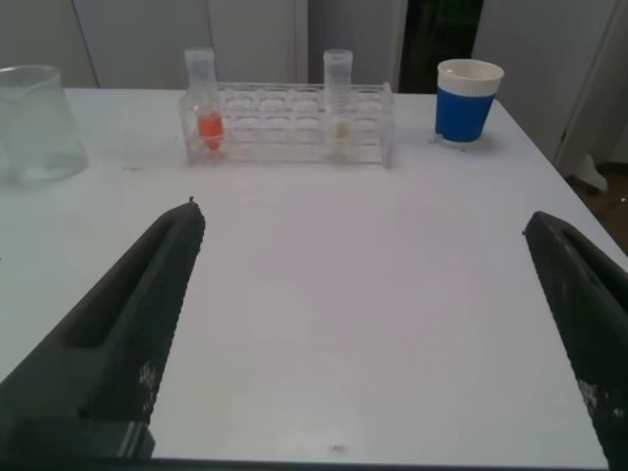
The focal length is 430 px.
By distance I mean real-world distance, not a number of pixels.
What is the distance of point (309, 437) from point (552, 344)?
0.608 ft

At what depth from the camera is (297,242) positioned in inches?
15.36

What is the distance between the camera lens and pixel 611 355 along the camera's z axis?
0.081m

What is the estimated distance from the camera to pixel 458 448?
24.3 cm

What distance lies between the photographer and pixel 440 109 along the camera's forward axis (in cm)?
52.7

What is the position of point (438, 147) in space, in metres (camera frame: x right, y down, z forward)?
(0.160, -0.113, 0.539)

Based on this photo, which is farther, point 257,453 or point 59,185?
point 59,185

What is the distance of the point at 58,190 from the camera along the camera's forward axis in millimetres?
464

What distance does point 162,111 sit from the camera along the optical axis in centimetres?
62.8

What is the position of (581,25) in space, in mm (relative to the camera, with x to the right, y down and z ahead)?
(868, -680, 1339)

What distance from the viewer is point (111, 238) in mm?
396

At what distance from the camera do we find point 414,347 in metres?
0.298

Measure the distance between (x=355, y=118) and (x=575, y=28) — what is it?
129.1 cm

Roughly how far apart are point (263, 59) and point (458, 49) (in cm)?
177.0

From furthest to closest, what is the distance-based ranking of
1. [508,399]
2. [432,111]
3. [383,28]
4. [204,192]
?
[383,28] → [432,111] → [204,192] → [508,399]

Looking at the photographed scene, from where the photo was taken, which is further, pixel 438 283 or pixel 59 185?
pixel 59 185

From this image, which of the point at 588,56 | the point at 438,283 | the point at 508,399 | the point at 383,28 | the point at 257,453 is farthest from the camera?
the point at 588,56

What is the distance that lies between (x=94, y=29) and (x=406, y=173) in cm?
128.7

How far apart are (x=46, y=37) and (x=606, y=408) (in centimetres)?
165.7

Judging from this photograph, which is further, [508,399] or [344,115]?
[344,115]

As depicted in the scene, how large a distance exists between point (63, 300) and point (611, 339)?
0.363 m

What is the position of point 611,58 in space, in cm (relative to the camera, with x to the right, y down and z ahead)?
(101.6, -60.5, 140.5)

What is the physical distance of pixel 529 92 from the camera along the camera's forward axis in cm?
150.9
